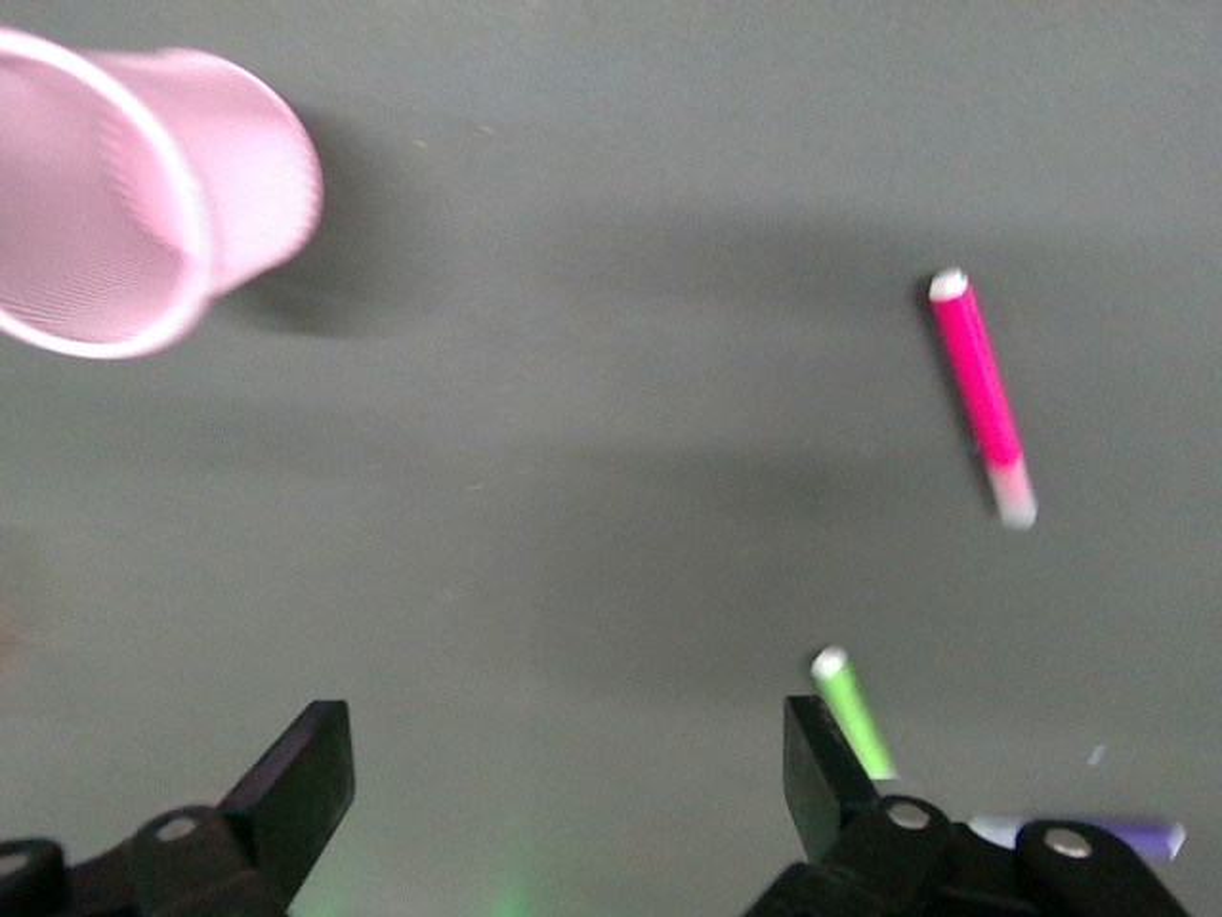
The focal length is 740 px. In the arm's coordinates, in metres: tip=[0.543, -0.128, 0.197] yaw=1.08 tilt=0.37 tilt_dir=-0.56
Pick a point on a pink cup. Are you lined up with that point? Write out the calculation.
Pink cup: pixel (104, 220)
Spot straight below the gripper: (604, 407)
Error right in the picture ≈ -0.187 m
Error up in the picture ≈ 0.092 m
Picture right, in the arm's axes = (cos(yaw), sin(yaw)) = (cos(1.08), sin(1.08)) = (0.471, 0.882)
Picture up, in the arm's axes = (-sin(yaw), cos(yaw)) = (-0.882, 0.471)
Move = error right · picture right + error up · picture up = -0.187 · (0.471, 0.882) + 0.092 · (-0.882, 0.471) = (-0.169, -0.122) m
Goal = tip + move = (0.543, -0.128) + (-0.169, -0.122) = (0.374, -0.250) m
Distance to move = √((-0.169)² + (-0.122)²) = 0.208 m
Lined up (within 0.02 m)? 0.208 ≥ 0.02, so no
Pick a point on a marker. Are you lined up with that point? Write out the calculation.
Marker: pixel (951, 297)
Spot straight below the gripper: (604, 407)
Error right in the picture ≈ 0.147 m
Error up in the picture ≈ 0.052 m
Picture right, in the arm's axes = (cos(yaw), sin(yaw)) = (cos(1.08), sin(1.08)) = (0.471, 0.882)
Picture up, in the arm's axes = (-sin(yaw), cos(yaw)) = (-0.882, 0.471)
Move = error right · picture right + error up · picture up = 0.147 · (0.471, 0.882) + 0.052 · (-0.882, 0.471) = (0.023, 0.154) m
Goal = tip + move = (0.543, -0.128) + (0.023, 0.154) = (0.566, 0.026) m
Distance to move = √(0.023² + 0.154²) = 0.156 m
Lined up (within 0.02 m)? 0.156 ≥ 0.02, so no
